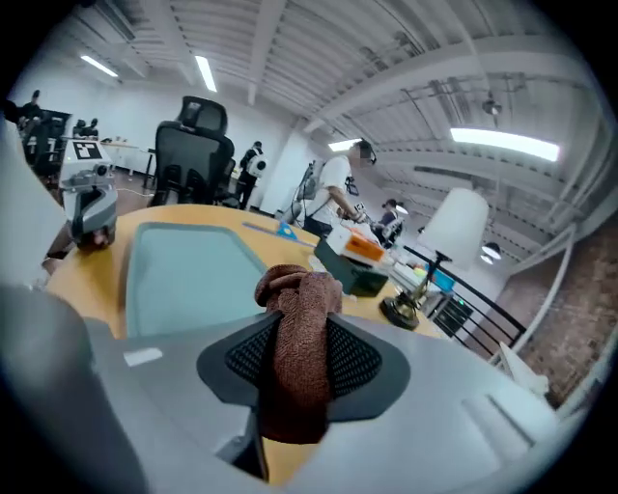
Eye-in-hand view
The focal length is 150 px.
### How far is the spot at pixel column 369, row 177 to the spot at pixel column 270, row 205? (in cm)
Straight line: 354.5 centimeters.

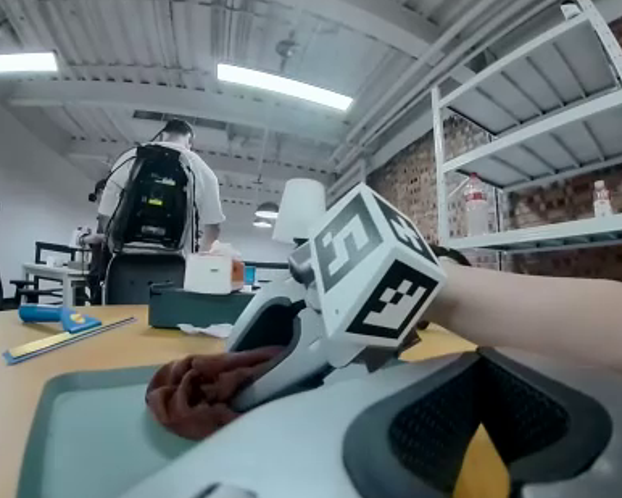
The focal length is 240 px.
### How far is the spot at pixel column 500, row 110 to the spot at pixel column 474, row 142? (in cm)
Straight line: 61.6 centimeters.

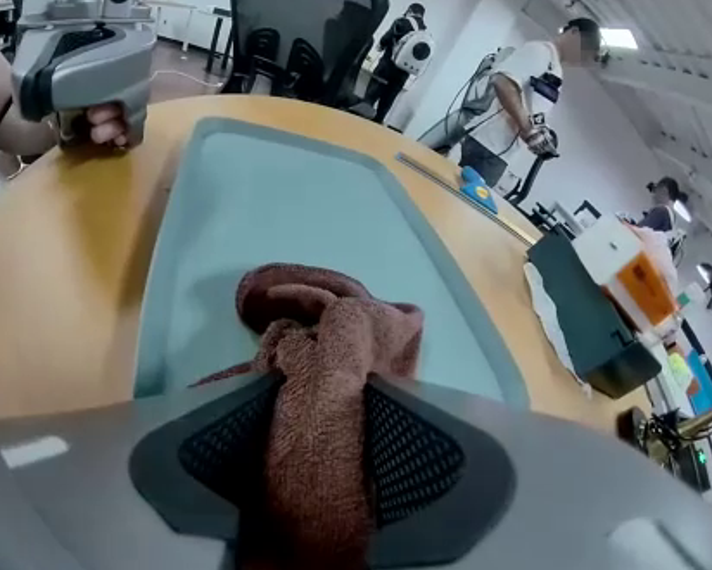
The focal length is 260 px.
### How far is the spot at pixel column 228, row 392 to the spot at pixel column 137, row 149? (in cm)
Straight line: 22.8 centimeters.

